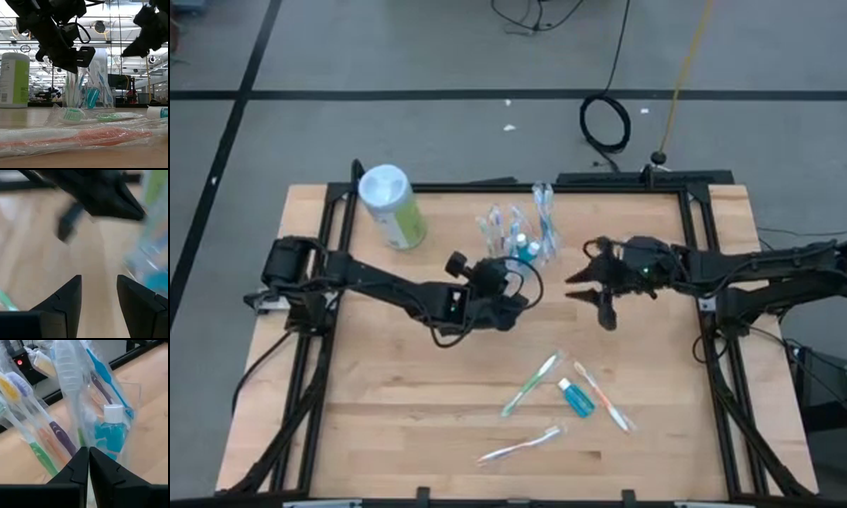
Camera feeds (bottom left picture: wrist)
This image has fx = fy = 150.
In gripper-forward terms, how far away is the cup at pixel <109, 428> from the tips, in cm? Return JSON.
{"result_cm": 6}
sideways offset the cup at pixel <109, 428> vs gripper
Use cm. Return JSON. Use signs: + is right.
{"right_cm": 3}
